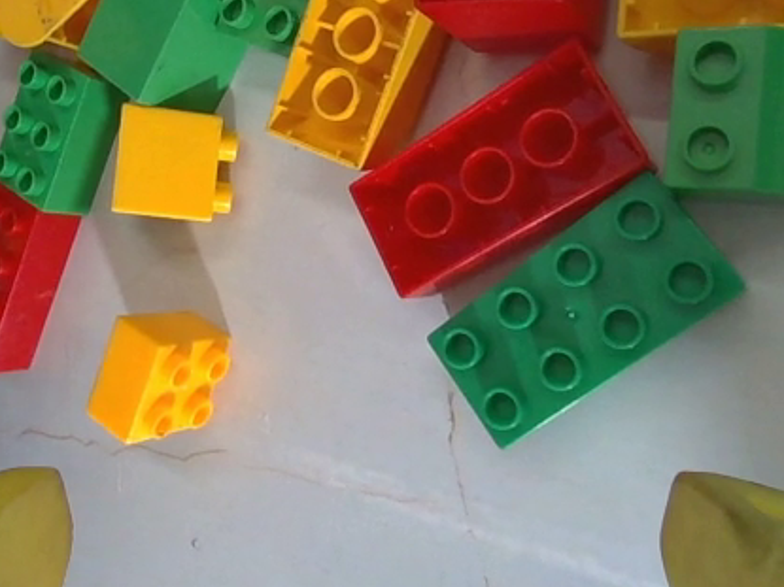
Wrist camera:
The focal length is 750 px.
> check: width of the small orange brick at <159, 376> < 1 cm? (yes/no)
no
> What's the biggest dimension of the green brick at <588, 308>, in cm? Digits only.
6.2
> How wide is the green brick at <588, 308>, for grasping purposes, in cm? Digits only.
3.1
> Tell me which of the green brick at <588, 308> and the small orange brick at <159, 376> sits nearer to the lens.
green brick
